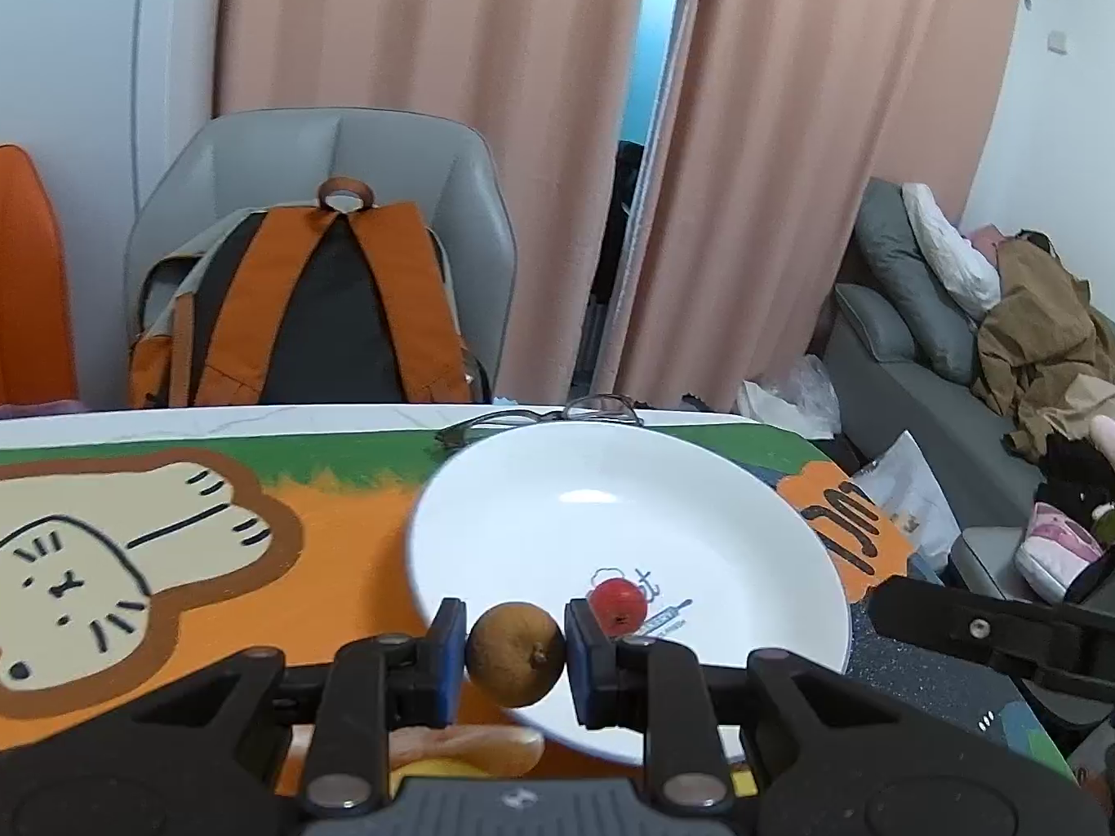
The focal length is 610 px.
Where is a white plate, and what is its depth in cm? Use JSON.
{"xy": [524, 513], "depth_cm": 30.7}
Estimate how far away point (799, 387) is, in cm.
176.5
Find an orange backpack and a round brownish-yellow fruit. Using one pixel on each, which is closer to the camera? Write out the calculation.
Orange backpack: pixel (312, 309), depth: about 56.5 cm
Round brownish-yellow fruit: pixel (516, 653), depth: about 12.6 cm
Compare the depths: 12.6 < 56.5
Answer: round brownish-yellow fruit
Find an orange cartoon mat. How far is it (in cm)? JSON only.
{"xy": [116, 562], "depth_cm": 25.4}
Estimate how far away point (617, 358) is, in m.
1.662
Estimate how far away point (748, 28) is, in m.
1.130
